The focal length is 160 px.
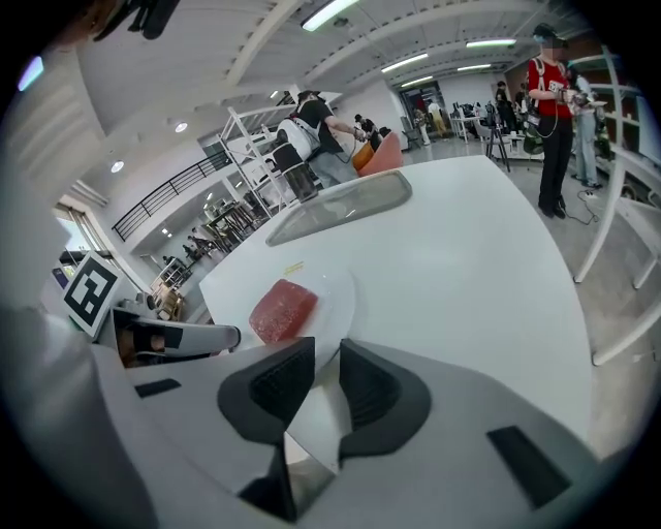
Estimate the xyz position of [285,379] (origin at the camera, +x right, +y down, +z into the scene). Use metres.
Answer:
(-0.024, 0.064, 0.071)

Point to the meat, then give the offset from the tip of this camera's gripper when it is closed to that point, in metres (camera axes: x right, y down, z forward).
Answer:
(284, 309), offset (-0.037, -0.006, 0.038)

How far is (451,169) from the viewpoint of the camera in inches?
10.54

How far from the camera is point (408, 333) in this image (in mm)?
100

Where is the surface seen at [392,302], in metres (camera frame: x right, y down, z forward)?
(0.053, 0.035, 0.125)

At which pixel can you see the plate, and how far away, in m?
[336,294], 0.157 m

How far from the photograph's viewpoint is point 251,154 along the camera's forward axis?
163.6 centimetres

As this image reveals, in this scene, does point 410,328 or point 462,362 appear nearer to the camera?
point 462,362

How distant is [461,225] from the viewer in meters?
0.148

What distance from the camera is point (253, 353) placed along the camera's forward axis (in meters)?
0.076

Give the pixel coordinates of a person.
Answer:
(547, 104)

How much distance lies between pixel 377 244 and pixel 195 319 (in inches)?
97.61

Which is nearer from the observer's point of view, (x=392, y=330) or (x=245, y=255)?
(x=392, y=330)

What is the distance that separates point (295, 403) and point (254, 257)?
1.192 ft

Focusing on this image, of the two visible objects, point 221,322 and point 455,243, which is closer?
point 455,243

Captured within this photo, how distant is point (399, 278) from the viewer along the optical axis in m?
0.141

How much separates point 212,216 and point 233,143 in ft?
4.982

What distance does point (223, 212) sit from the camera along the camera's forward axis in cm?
274.3

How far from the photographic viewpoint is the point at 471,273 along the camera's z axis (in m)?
0.106

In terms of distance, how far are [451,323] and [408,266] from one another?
0.069 m
